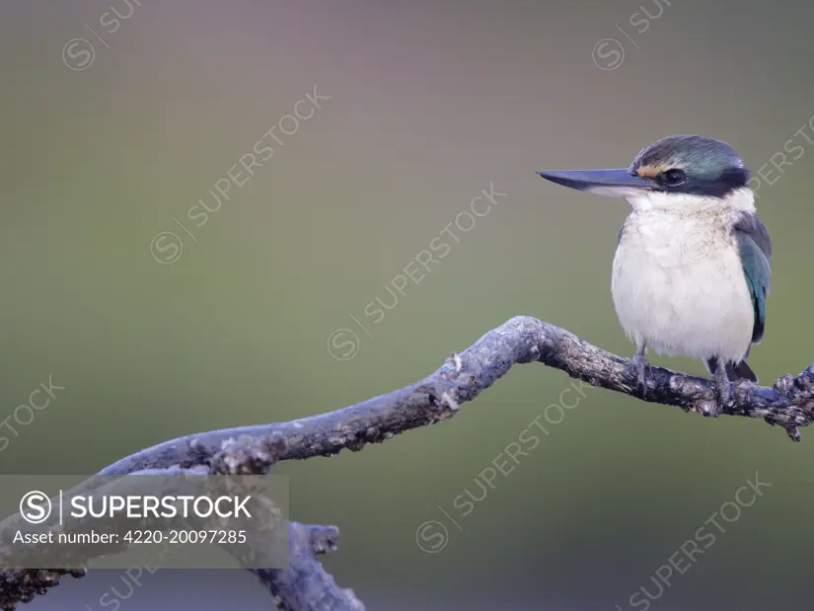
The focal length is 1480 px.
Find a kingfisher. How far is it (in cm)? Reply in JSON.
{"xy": [686, 256], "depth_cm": 57.5}
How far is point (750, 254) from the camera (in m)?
0.59
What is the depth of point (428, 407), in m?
0.40
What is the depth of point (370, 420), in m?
0.40
